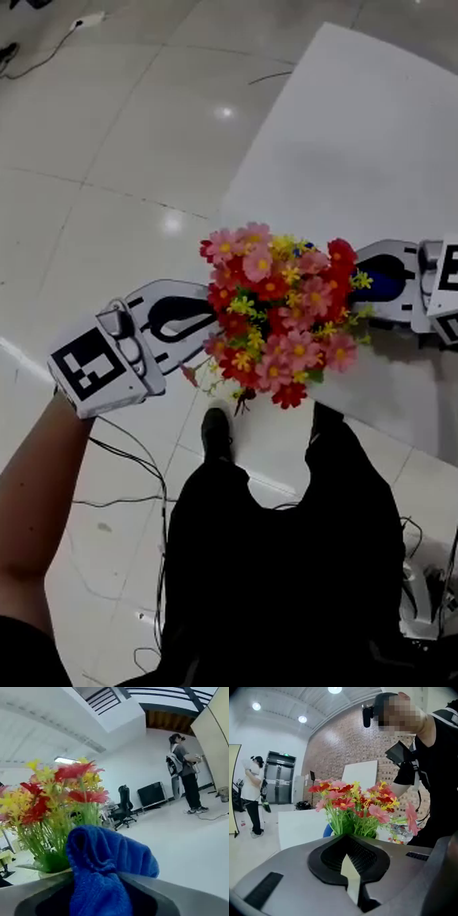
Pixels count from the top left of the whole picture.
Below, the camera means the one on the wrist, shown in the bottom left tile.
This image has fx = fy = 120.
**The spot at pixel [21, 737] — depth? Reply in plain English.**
Depth: 200 cm.

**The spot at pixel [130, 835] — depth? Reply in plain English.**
Depth: 240 cm.

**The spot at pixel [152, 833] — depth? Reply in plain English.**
Depth: 211 cm.

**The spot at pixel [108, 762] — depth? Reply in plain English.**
Depth: 433 cm.

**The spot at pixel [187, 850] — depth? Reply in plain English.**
Depth: 126 cm.

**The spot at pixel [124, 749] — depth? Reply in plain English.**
Depth: 415 cm.

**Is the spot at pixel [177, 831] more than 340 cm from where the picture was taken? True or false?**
false

